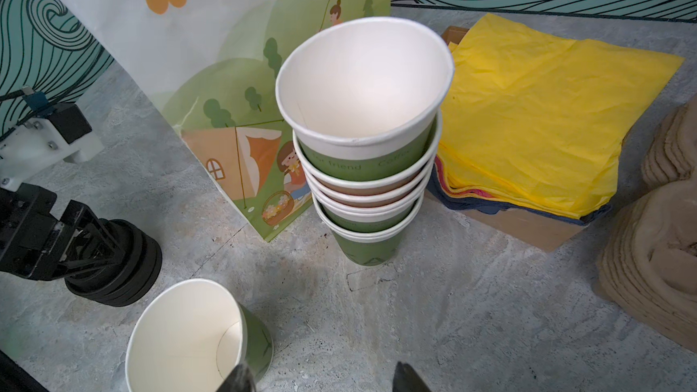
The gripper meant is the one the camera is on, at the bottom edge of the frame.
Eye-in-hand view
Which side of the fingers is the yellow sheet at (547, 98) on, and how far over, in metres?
I'd say 0.255 m right.

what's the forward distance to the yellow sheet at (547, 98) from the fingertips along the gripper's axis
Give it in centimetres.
About 26.9 cm, forward only.

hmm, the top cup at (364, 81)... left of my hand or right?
Hmm, right.

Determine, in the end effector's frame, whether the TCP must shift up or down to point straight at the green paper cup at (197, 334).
You'd move down.

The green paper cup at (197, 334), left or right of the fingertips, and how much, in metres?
From here, 0.117 m left.

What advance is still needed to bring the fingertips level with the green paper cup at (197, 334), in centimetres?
Looks like 12.8 cm.

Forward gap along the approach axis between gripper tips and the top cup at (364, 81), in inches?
That'd be 5.2 in.

